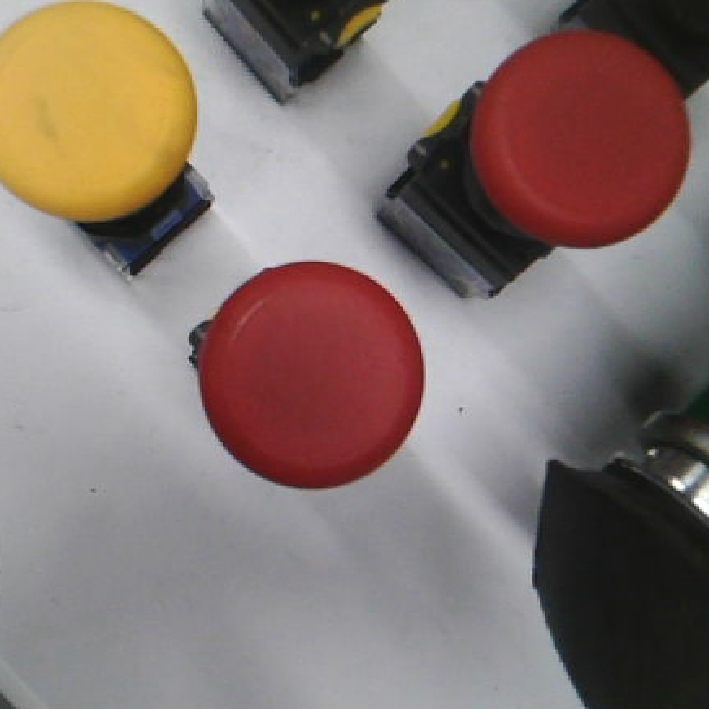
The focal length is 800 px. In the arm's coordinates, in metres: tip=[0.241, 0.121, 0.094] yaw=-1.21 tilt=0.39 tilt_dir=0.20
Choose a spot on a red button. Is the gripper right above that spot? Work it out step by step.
Red button: pixel (308, 355)
Where the gripper would land: (231, 483)
Offset right in the image ≈ 0.008 m
Offset up in the image ≈ 0.031 m
Image right, in the arm's axes = (cos(yaw), sin(yaw)) = (cos(-1.21), sin(-1.21)) = (0.353, -0.936)
Image up, in the arm's axes = (-sin(yaw), cos(yaw)) = (0.936, 0.353)
Move = offset right · image right + offset up · image up = 0.008 · (0.353, -0.936) + 0.031 · (0.936, 0.353) = (0.032, 0.003) m
Goal = tip + move = (0.241, 0.121) + (0.032, 0.003) = (0.273, 0.124) m
Length of the move = √(0.032² + 0.003²) = 0.032 m
Lined up (within 0.02 m)? 0.032 ≥ 0.02, so no
